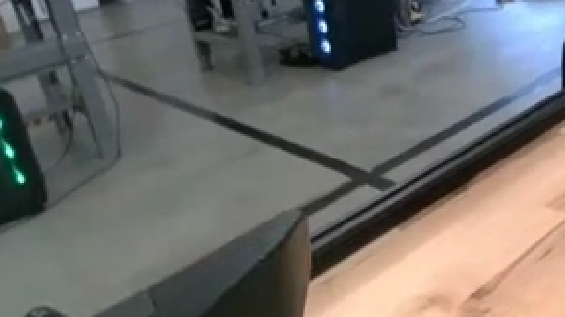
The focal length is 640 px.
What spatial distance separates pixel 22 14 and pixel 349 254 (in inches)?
108.15

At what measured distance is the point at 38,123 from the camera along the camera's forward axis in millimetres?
3302

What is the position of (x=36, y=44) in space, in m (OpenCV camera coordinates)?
(-0.982, -0.475, 2.871)

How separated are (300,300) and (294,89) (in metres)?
3.354

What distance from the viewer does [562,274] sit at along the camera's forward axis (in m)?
0.376

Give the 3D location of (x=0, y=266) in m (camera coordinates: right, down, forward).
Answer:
(-0.896, 0.351, 2.359)

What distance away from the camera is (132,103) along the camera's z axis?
3.723m

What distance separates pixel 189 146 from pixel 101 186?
1.340ft

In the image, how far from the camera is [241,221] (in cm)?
227.0

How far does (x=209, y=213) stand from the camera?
7.761 feet

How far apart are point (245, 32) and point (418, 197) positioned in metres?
3.109

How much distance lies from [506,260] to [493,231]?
37 millimetres

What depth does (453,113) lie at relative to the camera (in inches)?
107.36

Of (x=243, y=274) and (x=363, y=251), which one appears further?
(x=363, y=251)

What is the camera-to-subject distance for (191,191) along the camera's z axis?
8.418 ft

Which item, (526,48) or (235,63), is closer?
(526,48)

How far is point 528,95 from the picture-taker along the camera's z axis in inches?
108.38

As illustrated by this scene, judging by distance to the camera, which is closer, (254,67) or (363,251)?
(363,251)

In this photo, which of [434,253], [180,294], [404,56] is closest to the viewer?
[180,294]

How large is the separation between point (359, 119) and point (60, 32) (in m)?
1.305

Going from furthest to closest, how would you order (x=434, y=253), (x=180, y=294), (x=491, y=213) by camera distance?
1. (x=491, y=213)
2. (x=434, y=253)
3. (x=180, y=294)

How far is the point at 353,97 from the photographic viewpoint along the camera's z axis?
10.314ft

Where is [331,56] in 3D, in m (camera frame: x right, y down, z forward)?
(0.279, -0.565, 3.534)
